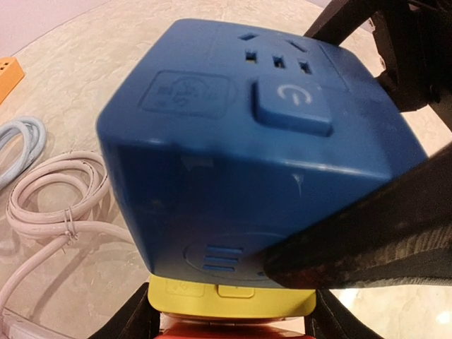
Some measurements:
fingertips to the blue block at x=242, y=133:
82mm
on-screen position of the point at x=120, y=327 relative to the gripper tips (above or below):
below
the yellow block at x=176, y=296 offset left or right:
18mm to the left
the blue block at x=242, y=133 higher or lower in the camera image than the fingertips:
higher
